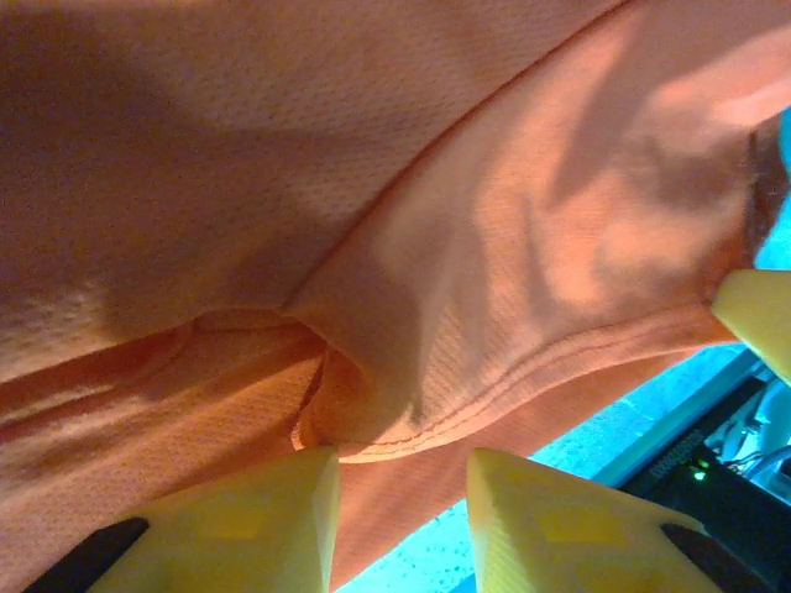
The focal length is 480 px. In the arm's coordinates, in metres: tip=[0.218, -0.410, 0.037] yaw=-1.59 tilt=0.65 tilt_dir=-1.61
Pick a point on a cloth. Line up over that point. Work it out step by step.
Cloth: pixel (397, 231)
Going straight down, the gripper lands at: (384, 454)
Error right in the image ≈ 0.007 m
Error up in the image ≈ 0.045 m
Image right, in the arm's axes = (cos(yaw), sin(yaw)) = (cos(-1.59), sin(-1.59)) = (-0.019, -1.000)
Image up, in the arm's axes = (-sin(yaw), cos(yaw)) = (1.000, -0.019)
Move = error right × image right + error up × image up = 0.007 × (-0.019, -1.000) + 0.045 × (1.000, -0.019) = (0.045, -0.008) m
New position = tip + move = (0.218, -0.410) + (0.045, -0.008) = (0.263, -0.418) m
Length of the move = √(0.045² + (-0.008)²) = 0.046 m
Lined up before the move (within 0.02 m)? 0.046 ≥ 0.02, so no
